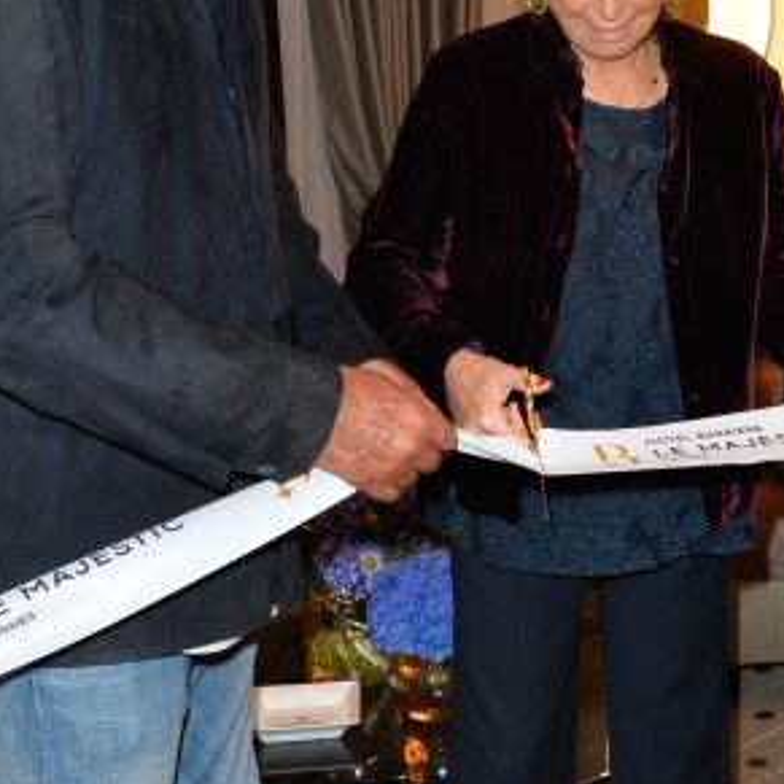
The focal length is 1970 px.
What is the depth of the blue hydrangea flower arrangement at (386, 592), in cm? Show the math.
Endpoints: (362, 504), (363, 683)
True size: about 26.5 cm
Size in pixels = sqrt((363 - 362)^2 + (683 - 504)^2) = 179 px
Depth = focal length * true size / size in pixels = 1970 * 26.5 / 179 = 291.6 cm
